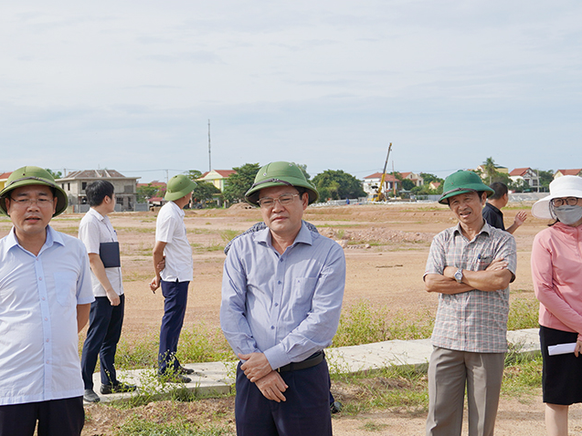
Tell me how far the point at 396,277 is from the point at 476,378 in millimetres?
11737

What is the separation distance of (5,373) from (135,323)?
6.90m

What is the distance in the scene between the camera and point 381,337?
7.73 m

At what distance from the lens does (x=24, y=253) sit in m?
2.83

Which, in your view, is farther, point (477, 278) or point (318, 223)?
point (318, 223)

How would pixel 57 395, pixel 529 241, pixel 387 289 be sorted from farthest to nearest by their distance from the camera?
1. pixel 529 241
2. pixel 387 289
3. pixel 57 395

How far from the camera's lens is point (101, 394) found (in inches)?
201

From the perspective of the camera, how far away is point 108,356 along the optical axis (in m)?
5.14

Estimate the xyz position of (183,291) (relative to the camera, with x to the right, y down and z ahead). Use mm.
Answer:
(-1034, 706, 5634)

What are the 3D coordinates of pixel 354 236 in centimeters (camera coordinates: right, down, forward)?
(304, 91, 2875)

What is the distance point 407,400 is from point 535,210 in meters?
2.11

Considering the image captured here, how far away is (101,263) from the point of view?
5030mm

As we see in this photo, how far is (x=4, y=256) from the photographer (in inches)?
110

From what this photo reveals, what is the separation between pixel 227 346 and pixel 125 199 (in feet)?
242

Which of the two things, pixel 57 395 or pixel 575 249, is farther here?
pixel 575 249

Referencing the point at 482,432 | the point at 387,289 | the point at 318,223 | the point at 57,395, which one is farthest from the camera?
the point at 318,223

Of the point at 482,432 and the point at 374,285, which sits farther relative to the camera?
the point at 374,285

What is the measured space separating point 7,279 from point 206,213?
191 feet

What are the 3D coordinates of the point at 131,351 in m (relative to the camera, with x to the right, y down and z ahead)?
(-1.84, 1.54, 6.74)

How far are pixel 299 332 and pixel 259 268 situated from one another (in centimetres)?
39

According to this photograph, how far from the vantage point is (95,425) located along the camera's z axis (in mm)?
4598

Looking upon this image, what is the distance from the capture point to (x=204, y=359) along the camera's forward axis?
6.58 metres

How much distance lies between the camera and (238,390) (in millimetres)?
2921
